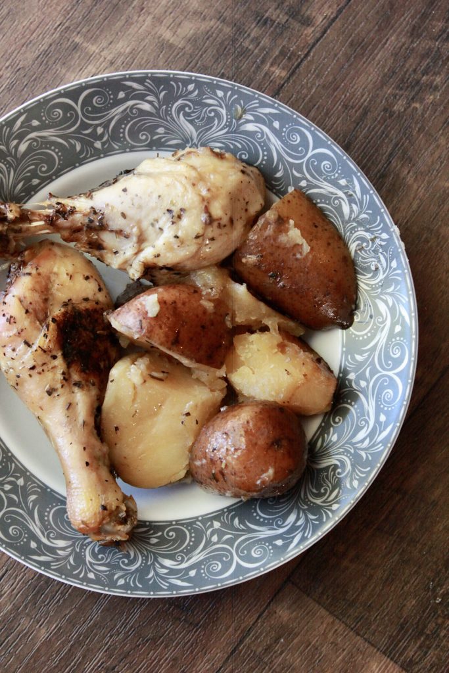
[request] How much distance separates the camera from the potato flesh at (154, 418)? Round it.
[reply] 37 cm
[request] The potato at (300, 264) to the potato flesh at (154, 418), how far? Round it.
[reply] 10 cm
[request] Based on this photo, what's the distance between the exposed bone end at (116, 524) and the spot at (388, 510)? Round it.
[reply] 13 cm
[request] Report the depth value at the potato at (300, 264). Round it.
[reply] 37 cm
